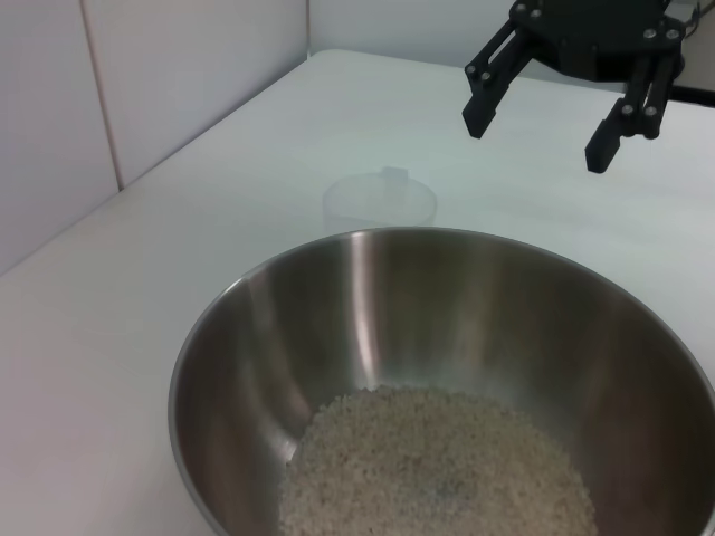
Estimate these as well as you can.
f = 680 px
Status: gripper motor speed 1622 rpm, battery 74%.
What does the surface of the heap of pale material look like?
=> It looks grainy, made up of many tiny pale beige pieces.
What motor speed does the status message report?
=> 1622 rpm
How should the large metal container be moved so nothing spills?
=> Keep it level and move slowly.
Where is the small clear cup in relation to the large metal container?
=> The clear cup is on the white surface just behind the large container.
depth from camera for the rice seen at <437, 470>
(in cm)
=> 34.9 centimetres.
